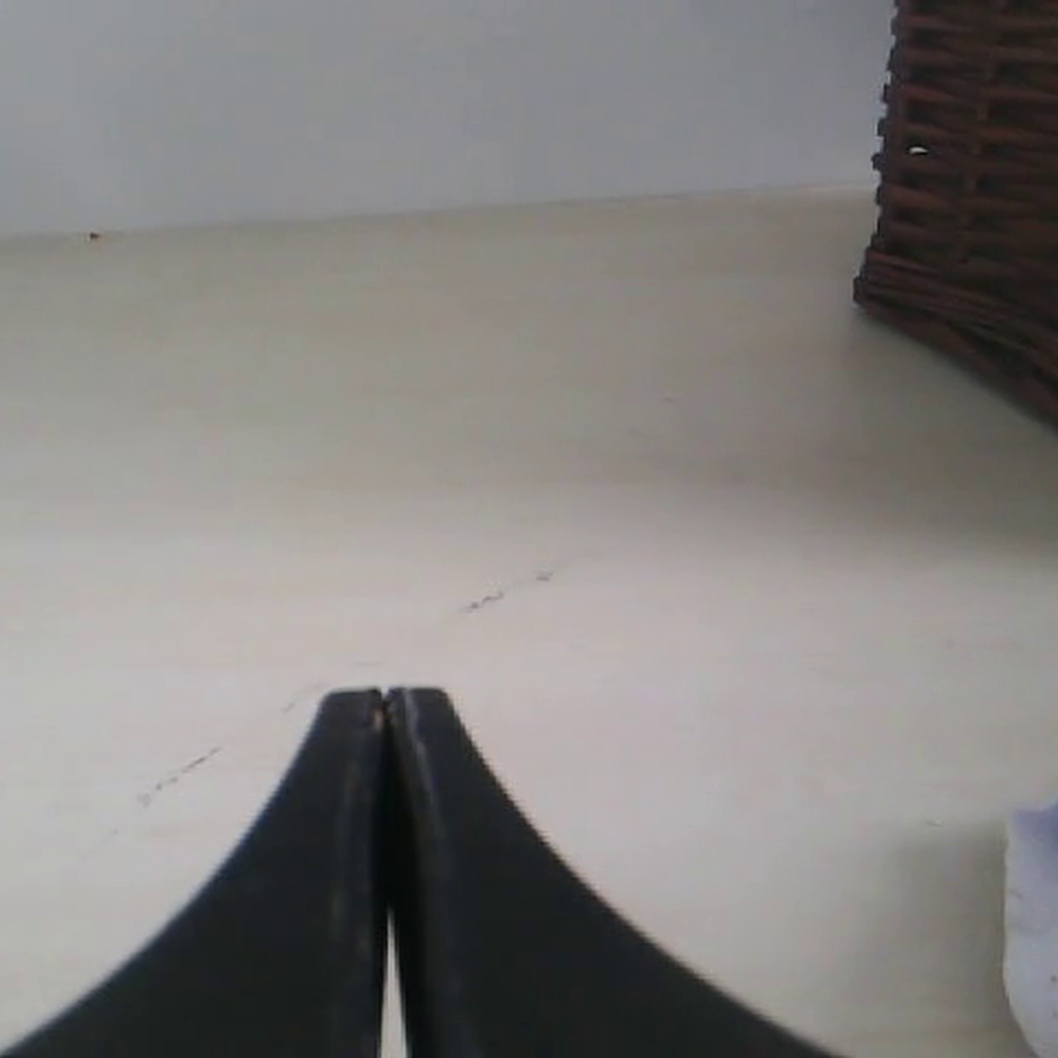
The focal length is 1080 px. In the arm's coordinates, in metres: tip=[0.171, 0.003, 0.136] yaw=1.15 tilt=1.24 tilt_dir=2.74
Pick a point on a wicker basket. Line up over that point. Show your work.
Wicker basket: pixel (995, 221)
Spot straight below the gripper: below the picture
Offset right in the picture ≈ 0.233 m
Offset up in the picture ≈ 0.320 m
Picture right, in the arm's axes = (cos(yaw), sin(yaw)) = (cos(1.15), sin(1.15)) = (0.408, 0.913)
Picture up, in the arm's axes = (-sin(yaw), cos(yaw)) = (-0.913, 0.408)
Move = offset right · picture right + offset up · picture up = 0.233 · (0.408, 0.913) + 0.320 · (-0.913, 0.408) = (-0.197, 0.343) m
New position = tip + move = (0.171, 0.003) + (-0.197, 0.343) = (-0.026, 0.346) m
Length of the move = √((-0.197)² + 0.343²) = 0.396 m
Lined up before the move (within 0.02 m)? 0.396 ≥ 0.02, so no
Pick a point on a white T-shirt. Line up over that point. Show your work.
White T-shirt: pixel (1054, 913)
Spot straight below the gripper: below the picture
Offset right in the picture ≈ 0.153 m
Offset up in the picture ≈ 0.066 m
Picture right, in the arm's axes = (cos(yaw), sin(yaw)) = (cos(1.15), sin(1.15)) = (0.408, 0.913)
Picture up, in the arm's axes = (-sin(yaw), cos(yaw)) = (-0.913, 0.408)
Move = offset right · picture right + offset up · picture up = 0.153 · (0.408, 0.913) + 0.066 · (-0.913, 0.408) = (0.002, 0.167) m
New position = tip + move = (0.171, 0.003) + (0.002, 0.167) = (0.173, 0.170) m
Length of the move = √(0.002² + 0.167²) = 0.167 m
Lined up before the move (within 0.02 m)? 0.167 ≥ 0.02, so no
